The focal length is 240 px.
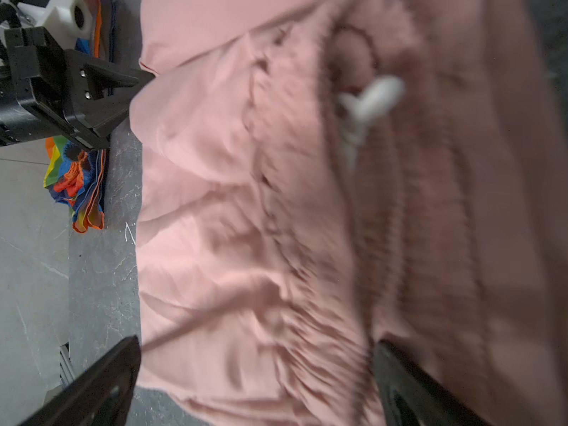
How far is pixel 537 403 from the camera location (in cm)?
8.1

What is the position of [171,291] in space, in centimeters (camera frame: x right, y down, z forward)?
(-8.1, 5.3, 16.3)

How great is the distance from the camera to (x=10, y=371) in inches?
19.42

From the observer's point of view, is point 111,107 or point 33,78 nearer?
point 33,78

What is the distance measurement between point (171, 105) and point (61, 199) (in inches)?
18.44

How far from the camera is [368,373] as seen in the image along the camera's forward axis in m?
0.097

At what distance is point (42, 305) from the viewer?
0.534 metres

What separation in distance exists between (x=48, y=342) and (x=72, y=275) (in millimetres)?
234

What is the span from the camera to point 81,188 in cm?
35.7

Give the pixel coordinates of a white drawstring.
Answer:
(369, 100)

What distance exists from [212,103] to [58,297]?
74.3cm

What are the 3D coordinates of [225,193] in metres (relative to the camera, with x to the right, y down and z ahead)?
(-0.033, -0.010, 0.129)

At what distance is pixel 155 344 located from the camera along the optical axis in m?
0.165

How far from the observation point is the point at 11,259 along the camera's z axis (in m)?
0.482

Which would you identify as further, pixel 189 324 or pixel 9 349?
pixel 9 349

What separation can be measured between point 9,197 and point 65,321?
323 millimetres

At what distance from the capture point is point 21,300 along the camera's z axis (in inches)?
19.72

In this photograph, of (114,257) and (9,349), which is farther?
(9,349)
